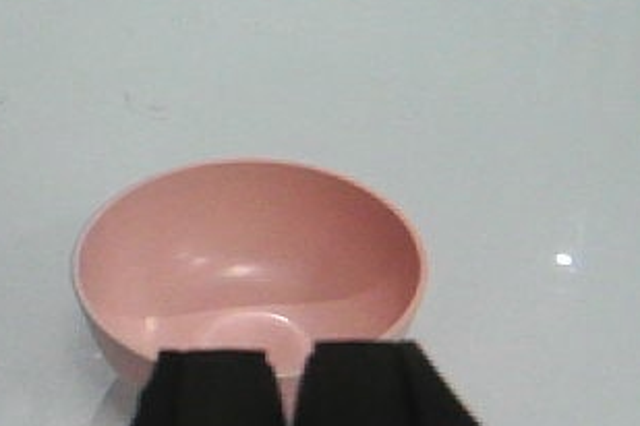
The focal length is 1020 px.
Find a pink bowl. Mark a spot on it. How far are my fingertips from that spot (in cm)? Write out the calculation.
Where the fingertips would meet: pixel (292, 421), depth: about 11.7 cm
Pink bowl: pixel (237, 255), depth: about 44.4 cm
Forward = object depth - fingertip depth = 44.4 - 11.7 = 32.7 cm
Right of the fingertips: about -1.6 cm
Down from the fingertips: about 1.7 cm
Total distance = sqrt(forward^2 + right^2 + down^2) = sqrt(32.7^2 + (-1.6)^2 + 1.7^2) = 32.8 cm
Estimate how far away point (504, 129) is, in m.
0.59
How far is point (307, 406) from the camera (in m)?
0.10
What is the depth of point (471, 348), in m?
0.43
